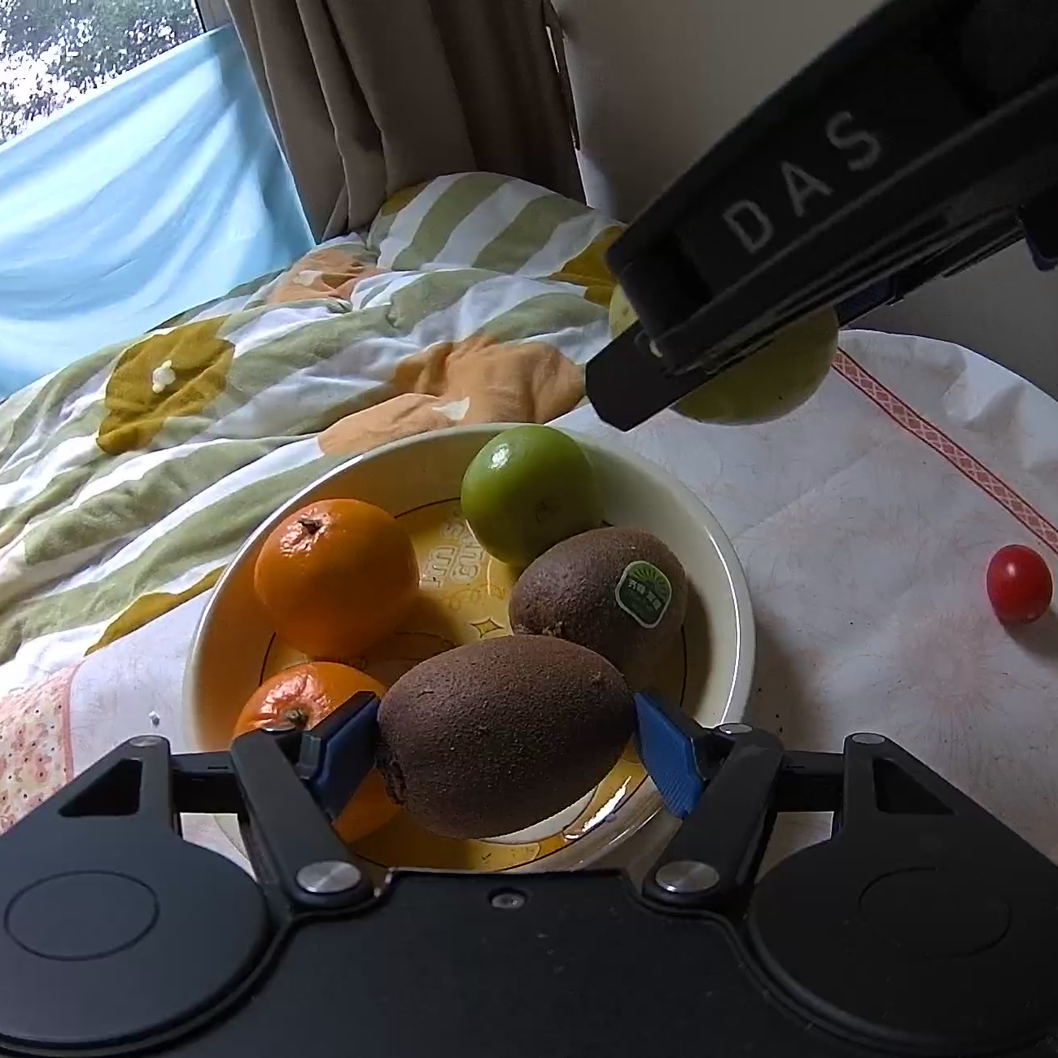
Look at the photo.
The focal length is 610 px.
Question: If the image's left-right axis were reversed, which side of the red tomato at pixel x=1016, y=570 would the kiwi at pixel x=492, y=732 be on: left or right?
(a) left (b) right
Answer: b

Question: Counting pixel columns from the left edge, does the red tomato at pixel x=1016, y=570 come after the middle column?
(a) yes (b) no
Answer: a

Question: To bring the camera into contact with one of the red tomato at pixel x=1016, y=570 or the kiwi, which needs more travel?
(a) the kiwi (b) the red tomato
Answer: b

